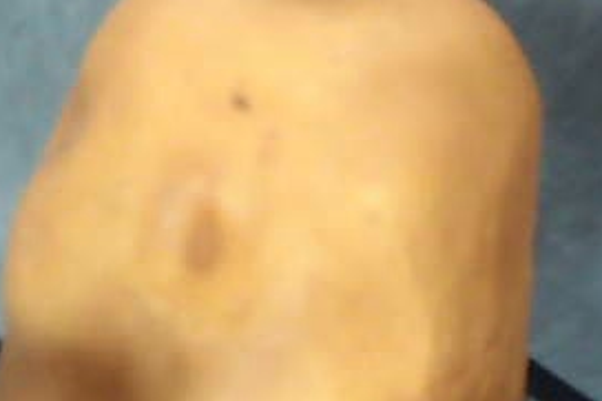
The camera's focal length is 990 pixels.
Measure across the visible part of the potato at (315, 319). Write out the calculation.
Real span ≈ 5.4 cm
Edge pixels: (3, 276), (527, 349)
Span in pixels = √((527 - 3)² + (349 - 276)²) = 529 px
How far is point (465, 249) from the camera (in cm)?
9.2
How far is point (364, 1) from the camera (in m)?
0.101
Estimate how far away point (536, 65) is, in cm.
14.9
